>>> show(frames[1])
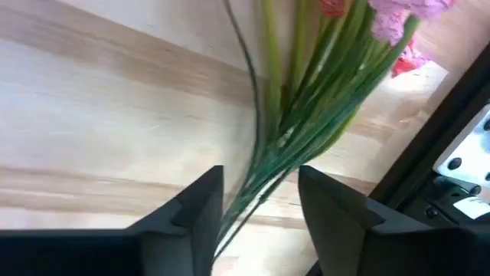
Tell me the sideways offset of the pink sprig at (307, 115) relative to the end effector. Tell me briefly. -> It comes to 2.3 cm to the right.
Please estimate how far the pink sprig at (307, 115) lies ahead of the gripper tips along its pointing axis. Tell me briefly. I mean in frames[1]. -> I'd say 3.0 cm.
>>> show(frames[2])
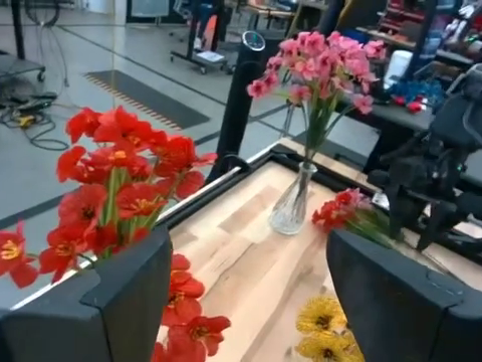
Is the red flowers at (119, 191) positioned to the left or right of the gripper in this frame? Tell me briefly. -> Left, no doubt.
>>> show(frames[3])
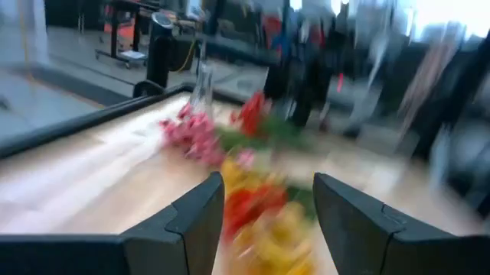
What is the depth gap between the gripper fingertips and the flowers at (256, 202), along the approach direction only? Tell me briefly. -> 16.0 cm.
